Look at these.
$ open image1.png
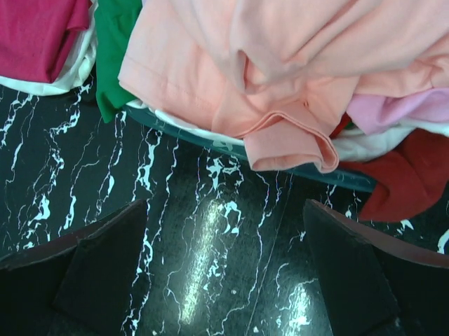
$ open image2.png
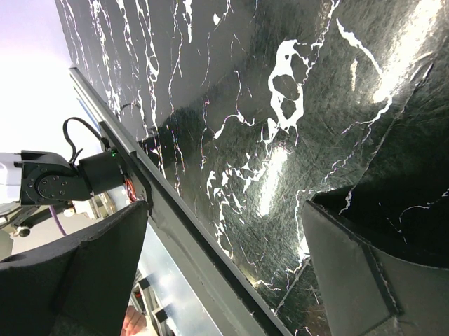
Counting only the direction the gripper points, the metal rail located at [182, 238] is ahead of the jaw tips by 3.2 inches.
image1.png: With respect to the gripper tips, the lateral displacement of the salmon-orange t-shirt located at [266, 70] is 1.2 inches to the right.
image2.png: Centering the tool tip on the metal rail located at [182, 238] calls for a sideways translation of 2.2 inches to the left.
